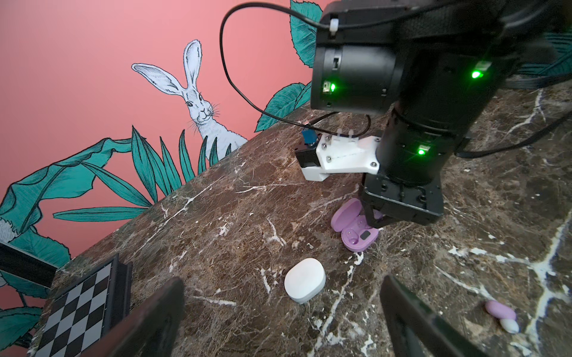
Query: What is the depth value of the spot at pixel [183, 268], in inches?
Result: 15.1 in.
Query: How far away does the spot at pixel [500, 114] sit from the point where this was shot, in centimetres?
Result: Roughly 38.8 cm.
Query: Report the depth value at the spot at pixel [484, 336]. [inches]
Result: Roughly 8.1 in.
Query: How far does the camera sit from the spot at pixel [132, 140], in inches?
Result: I'd say 20.1 in.
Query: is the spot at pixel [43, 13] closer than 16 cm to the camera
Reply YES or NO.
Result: NO
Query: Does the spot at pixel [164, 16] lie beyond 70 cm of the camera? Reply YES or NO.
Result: NO
